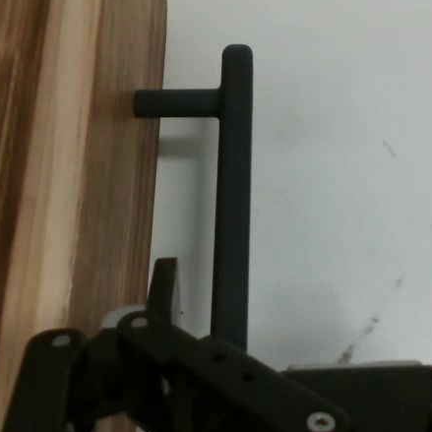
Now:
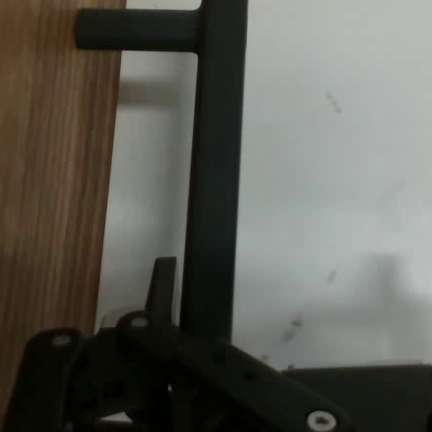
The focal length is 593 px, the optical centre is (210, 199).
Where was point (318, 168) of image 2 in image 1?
[383, 199]
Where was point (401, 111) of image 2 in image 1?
out of view
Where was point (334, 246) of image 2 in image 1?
[400, 257]
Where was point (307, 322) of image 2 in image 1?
[383, 315]
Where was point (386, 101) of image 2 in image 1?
out of view
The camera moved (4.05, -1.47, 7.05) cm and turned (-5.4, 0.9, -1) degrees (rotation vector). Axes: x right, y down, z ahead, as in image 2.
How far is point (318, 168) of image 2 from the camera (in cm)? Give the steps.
Same point in image 1: (383, 199)
Lens distortion: small
Without the rotation = (383, 199) rotated by (5.4, -0.9, 1) degrees = (374, 146)
Disparity in x = 374 − 318 = 56 px
Pixels from centre = 374 − 210 = 164 px
Depth = (focal length × move right − pixels from centre × move ahead) / disparity = (593 × 4.05 − 164 × 7.05) / 56 = (2401.65 − 1156.2) / 56 = 1245.45 / 56 = 22.2 cm
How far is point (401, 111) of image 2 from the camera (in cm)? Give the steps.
Same point in image 1: out of view, so can't triangulate
Depth ≈ 22.9 cm
